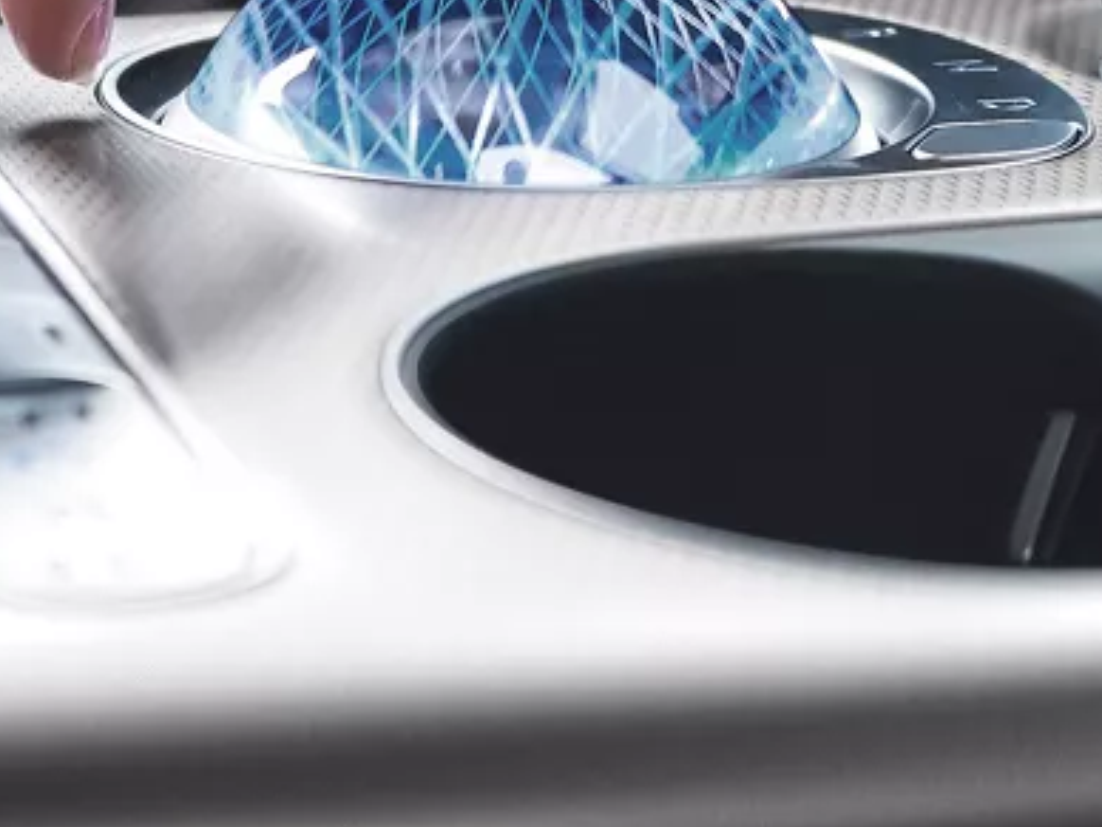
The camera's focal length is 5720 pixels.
Operator: Distance from the spot at x=575, y=623 to the crystal sphere at x=521, y=52? Reply in plain English.
Robot: I get 137 millimetres.
Operator: Which one is deeper in the image, the crystal sphere at x=521, y=52 or the spot at x=575, y=623? Reply in plain English.
Robot: The crystal sphere at x=521, y=52 is more distant.
Operator: depth from camera for the spot at x=180, y=325
Reply in plain English.
Robot: 591 millimetres from the camera.
